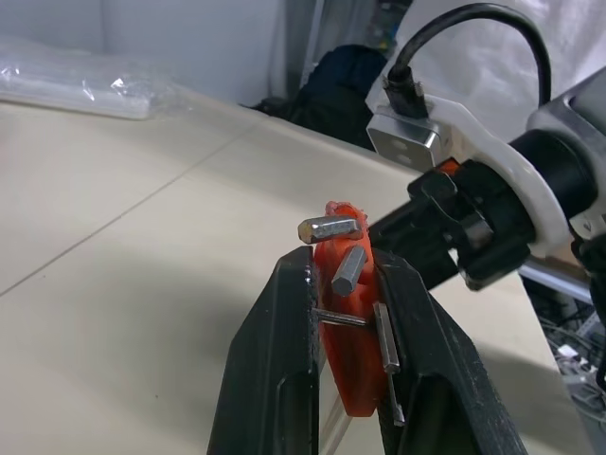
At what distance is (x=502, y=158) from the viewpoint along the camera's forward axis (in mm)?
148

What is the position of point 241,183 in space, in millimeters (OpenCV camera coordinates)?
(-71, -53, 426)

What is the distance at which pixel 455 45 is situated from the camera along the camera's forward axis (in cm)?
53.6

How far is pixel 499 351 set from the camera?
12.04 inches

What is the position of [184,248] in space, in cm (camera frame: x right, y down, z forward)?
(-9.7, 1.5, 30.4)

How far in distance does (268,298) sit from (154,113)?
513 millimetres

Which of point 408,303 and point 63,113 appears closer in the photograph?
point 408,303

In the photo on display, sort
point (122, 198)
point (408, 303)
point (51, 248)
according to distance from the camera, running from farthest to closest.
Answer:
point (122, 198) → point (51, 248) → point (408, 303)

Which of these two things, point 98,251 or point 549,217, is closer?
point 549,217

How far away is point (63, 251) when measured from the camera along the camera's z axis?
266 millimetres

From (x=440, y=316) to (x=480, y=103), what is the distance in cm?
56.7

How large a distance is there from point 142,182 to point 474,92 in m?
0.47

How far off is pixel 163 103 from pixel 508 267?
0.51 meters

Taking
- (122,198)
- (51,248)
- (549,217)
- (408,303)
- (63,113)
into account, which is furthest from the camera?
(63,113)

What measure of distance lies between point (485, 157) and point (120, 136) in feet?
1.38

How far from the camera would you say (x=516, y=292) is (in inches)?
15.46

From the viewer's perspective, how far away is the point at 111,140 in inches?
16.89

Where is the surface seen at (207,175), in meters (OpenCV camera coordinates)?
(-0.108, -0.061, 0.419)

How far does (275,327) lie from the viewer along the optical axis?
0.06 metres

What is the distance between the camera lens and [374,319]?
74mm

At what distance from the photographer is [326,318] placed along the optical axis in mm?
75

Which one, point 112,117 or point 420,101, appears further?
point 112,117

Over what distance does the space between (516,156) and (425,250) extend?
0.05 metres
